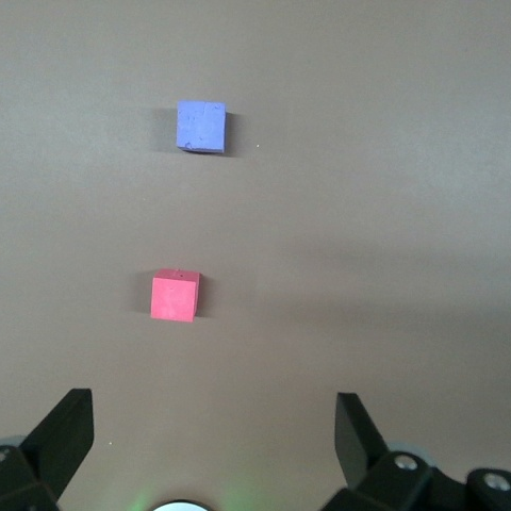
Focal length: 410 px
- Is the red-pink block located at [175, 286] closer to the image's left edge than to its right edge?
- Yes
- Is the red-pink block located at [175, 286] inside a full-height crop that spans from the image's left edge to the gripper?
- Yes
- If the image is read out row by row starting from the top, is the red-pink block located at [175, 286] reached after the purple-blue block located at [200, 130]?
- Yes
